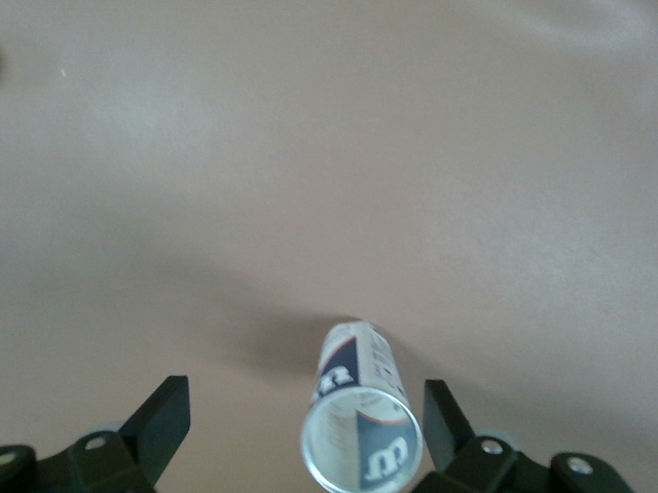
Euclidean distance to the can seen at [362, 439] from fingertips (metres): 0.155
